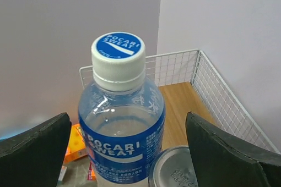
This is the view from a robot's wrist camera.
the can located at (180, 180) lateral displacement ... right by 4 centimeters
